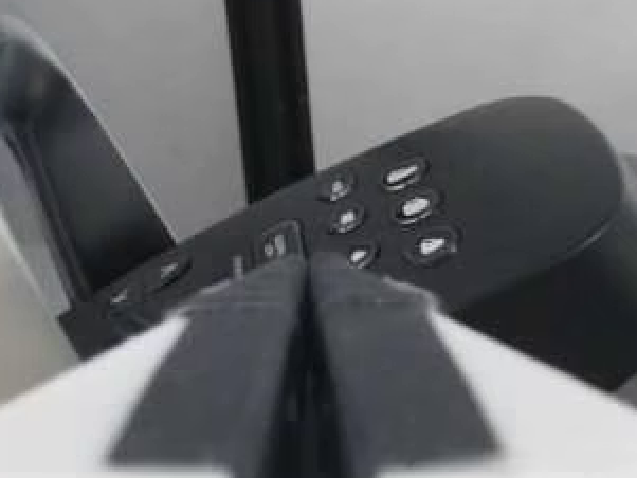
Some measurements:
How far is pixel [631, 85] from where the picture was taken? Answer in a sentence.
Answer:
Pixel [631, 85] sits 64.9 cm from the camera.
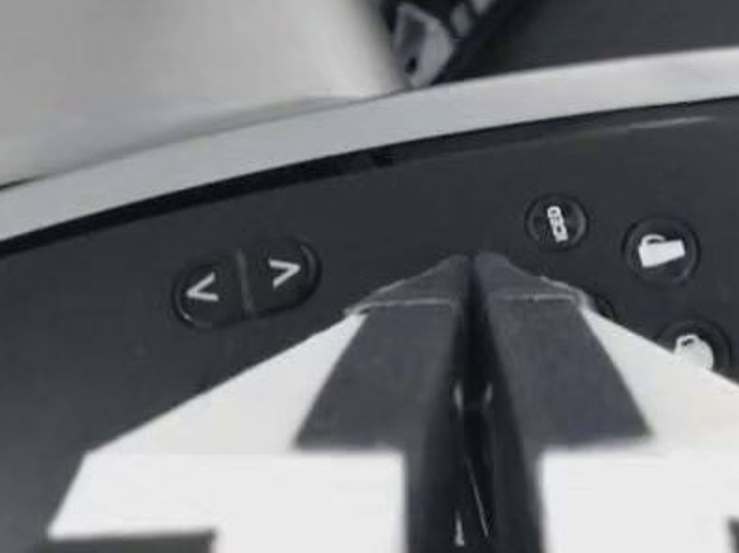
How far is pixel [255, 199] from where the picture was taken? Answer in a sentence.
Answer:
Pixel [255, 199] sits 17.9 cm from the camera.
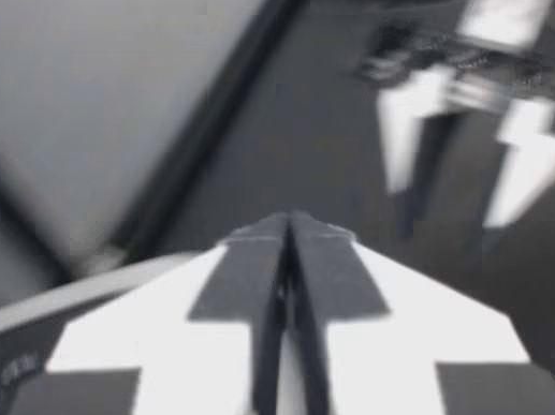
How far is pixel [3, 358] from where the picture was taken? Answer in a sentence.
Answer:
Pixel [3, 358] sits 23.6 cm from the camera.
